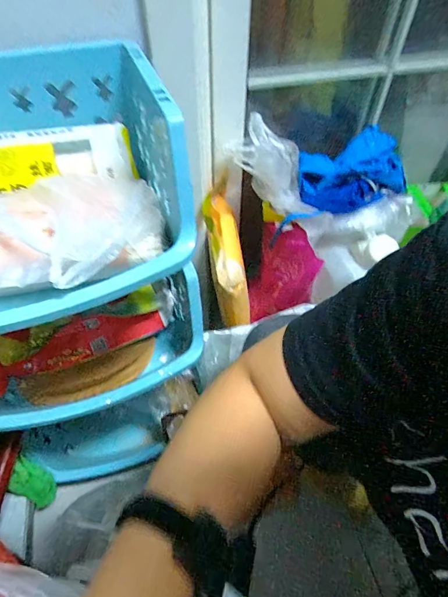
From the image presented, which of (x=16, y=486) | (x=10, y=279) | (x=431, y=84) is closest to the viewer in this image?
(x=10, y=279)

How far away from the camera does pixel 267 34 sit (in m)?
0.706

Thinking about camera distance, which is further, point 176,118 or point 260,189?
point 260,189

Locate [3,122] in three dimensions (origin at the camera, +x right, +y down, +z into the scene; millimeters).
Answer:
(-281, -225, 449)

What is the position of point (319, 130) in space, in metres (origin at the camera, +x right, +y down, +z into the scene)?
(0.227, -0.400, 0.835)

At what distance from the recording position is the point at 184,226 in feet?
1.168

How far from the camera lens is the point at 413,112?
81.9 centimetres

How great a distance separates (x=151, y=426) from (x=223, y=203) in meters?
0.530

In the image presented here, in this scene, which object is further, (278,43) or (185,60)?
(278,43)

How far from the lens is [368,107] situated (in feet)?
2.496

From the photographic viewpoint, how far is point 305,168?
68.3cm

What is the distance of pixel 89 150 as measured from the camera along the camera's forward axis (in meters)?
0.457

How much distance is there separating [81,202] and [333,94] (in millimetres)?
547

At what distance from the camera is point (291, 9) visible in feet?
1.990

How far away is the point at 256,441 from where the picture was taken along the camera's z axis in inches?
11.29

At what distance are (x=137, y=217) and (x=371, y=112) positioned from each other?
2.153ft

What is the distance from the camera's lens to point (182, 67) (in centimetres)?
60.0

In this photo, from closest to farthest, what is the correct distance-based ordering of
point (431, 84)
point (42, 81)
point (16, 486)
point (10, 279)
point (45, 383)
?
1. point (10, 279)
2. point (42, 81)
3. point (45, 383)
4. point (16, 486)
5. point (431, 84)

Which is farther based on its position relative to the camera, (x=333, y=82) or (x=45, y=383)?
(x=333, y=82)

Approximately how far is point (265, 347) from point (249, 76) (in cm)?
51.2

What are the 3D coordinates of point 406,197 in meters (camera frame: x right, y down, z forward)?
(0.383, -0.211, 0.735)

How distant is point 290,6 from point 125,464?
909 millimetres

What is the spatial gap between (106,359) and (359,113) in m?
0.736
